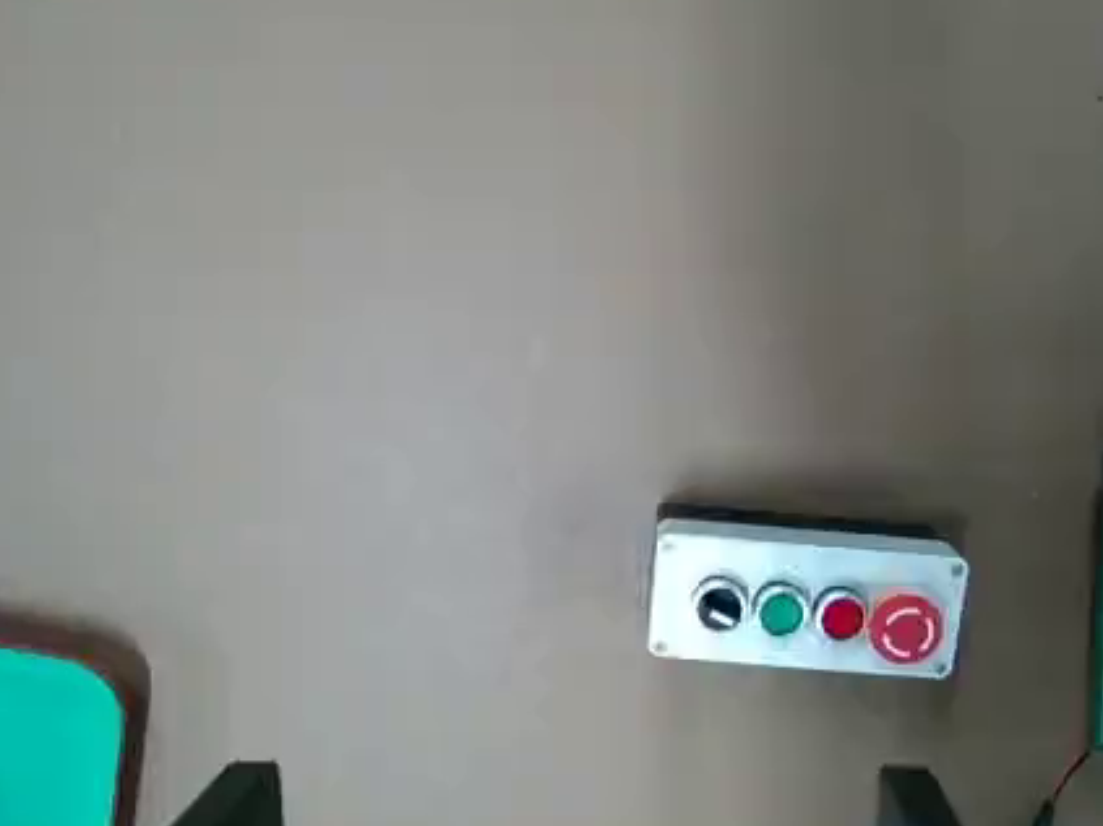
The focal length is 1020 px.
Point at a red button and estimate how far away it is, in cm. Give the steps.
Pixel: (906, 629)
Edge pixels: (869, 629), (942, 629)
Apparent size = 942 − 869 = 73 px
Actual size ≈ 3.8 cm
Distance from the camera = focal length × actual size ÷ apparent size = 1020 × 3.8 ÷ 73 = 53.1 cm
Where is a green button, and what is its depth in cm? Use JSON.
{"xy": [783, 611], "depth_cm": 54.3}
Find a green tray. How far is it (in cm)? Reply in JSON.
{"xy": [24, 738], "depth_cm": 62.0}
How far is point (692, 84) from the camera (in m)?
0.562
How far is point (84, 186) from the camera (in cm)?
56.9
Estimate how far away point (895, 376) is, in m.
0.596
